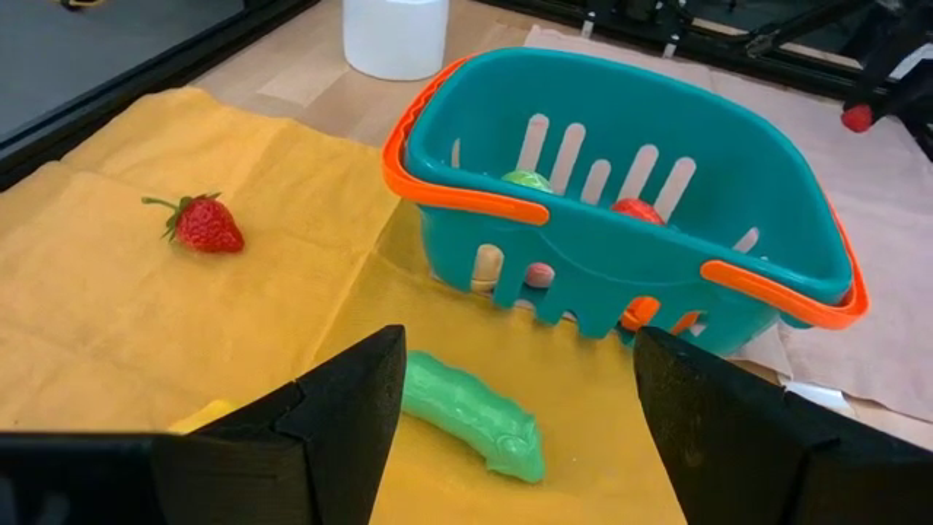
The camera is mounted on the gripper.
1. After rotating the image 180 degrees, does the strawberry located at [206, 225] appear to the left of the green pod located at [474, 416]?
no
2. If a person looks straight into the lens, is the green pod located at [474, 416] on their left side relative to the strawberry located at [206, 225]?
yes
3. If the image is covered over from the top downward, is the strawberry located at [206, 225] hidden before the green pod located at [474, 416]?
yes
